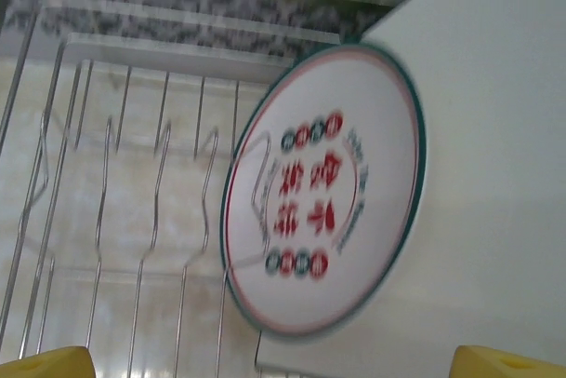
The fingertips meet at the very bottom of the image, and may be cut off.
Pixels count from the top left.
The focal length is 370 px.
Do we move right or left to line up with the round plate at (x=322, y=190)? right
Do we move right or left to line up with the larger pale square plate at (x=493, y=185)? right
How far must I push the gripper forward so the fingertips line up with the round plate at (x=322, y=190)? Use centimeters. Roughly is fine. 14
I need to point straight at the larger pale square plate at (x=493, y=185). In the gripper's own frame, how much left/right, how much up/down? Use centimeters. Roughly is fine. right 9, up 2
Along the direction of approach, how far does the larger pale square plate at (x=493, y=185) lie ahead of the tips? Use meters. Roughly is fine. 0.07
